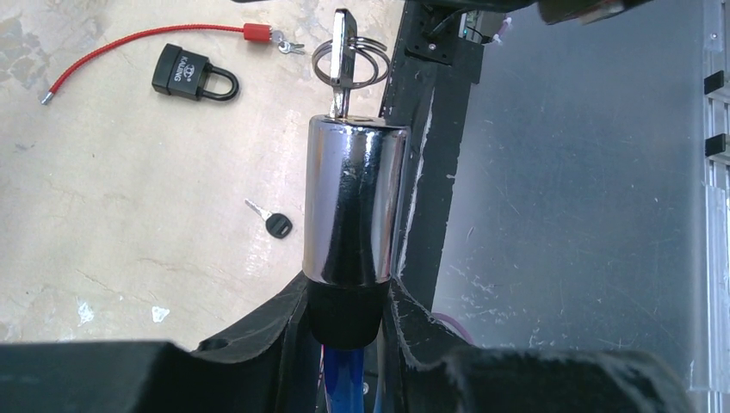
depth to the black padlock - 42.1 centimeters
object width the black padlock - 5.4 centimeters
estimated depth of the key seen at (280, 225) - 42.4 centimeters
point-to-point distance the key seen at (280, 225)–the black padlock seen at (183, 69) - 21.1 centimeters
